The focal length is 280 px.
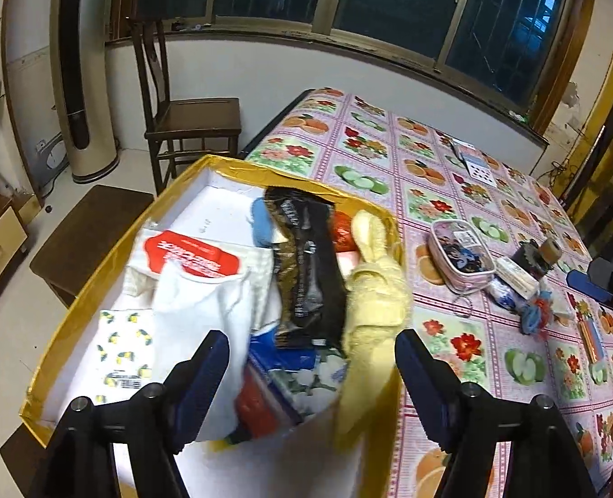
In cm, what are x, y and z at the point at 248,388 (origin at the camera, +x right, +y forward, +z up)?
(-3.7, 16.0, -8.9)

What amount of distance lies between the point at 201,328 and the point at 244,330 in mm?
30

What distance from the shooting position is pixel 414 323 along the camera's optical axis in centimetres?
25.4

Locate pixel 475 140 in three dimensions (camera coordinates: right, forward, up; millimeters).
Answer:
(919, 1240, 608)

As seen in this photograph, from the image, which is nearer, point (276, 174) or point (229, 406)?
point (229, 406)

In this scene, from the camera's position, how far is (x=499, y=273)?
28.2cm

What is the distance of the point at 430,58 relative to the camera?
3.634 feet

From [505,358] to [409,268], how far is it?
16.2 cm

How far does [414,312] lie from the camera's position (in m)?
0.264

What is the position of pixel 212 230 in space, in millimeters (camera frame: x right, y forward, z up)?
(-95, 269, 20)

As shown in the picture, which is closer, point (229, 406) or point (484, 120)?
point (229, 406)

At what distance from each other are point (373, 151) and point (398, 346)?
0.443m

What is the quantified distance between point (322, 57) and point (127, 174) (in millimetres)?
1372

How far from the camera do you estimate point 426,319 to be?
260 mm

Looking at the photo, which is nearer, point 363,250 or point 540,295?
point 363,250

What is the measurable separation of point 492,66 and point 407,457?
1718 millimetres

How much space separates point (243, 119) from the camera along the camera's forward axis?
1442mm

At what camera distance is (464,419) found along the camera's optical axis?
0.058 metres

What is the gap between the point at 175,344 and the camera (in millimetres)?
143

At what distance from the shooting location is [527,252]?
0.960 feet

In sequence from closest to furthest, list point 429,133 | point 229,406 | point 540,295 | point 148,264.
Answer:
point 229,406 → point 148,264 → point 540,295 → point 429,133

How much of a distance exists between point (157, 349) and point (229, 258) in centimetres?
8.6

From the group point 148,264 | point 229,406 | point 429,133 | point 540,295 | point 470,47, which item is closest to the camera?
point 229,406
